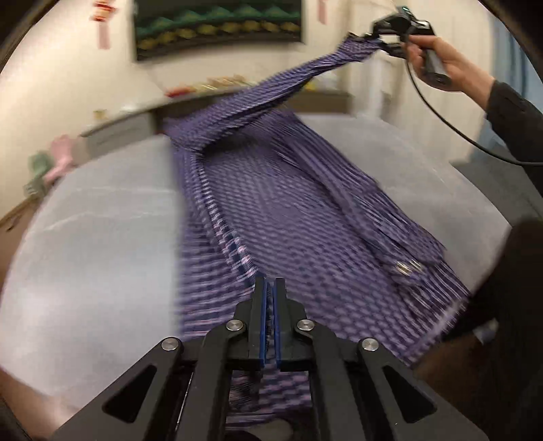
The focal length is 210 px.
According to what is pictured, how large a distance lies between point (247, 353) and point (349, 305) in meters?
0.142

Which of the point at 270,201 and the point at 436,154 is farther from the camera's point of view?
the point at 436,154

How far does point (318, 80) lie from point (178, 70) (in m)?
1.202

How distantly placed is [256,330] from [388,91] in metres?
2.122

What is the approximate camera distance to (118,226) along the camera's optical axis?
0.267 metres

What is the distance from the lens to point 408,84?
3.757 ft

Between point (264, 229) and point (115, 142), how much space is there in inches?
66.13

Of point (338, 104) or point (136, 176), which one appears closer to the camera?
point (136, 176)

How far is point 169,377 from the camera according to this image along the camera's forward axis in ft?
0.162

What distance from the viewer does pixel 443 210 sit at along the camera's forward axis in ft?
0.923

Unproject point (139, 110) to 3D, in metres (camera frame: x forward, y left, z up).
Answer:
(1.128, 0.943, 0.875)

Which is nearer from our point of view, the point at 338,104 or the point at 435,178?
the point at 435,178

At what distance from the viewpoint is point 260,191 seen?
30.4cm

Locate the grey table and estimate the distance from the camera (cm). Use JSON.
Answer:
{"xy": [101, 237], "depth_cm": 25.1}

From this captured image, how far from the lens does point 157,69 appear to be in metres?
1.145

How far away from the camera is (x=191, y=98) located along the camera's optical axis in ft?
4.037

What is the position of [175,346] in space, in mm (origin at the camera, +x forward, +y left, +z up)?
(63, 34, -42)

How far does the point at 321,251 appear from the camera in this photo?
0.225 m
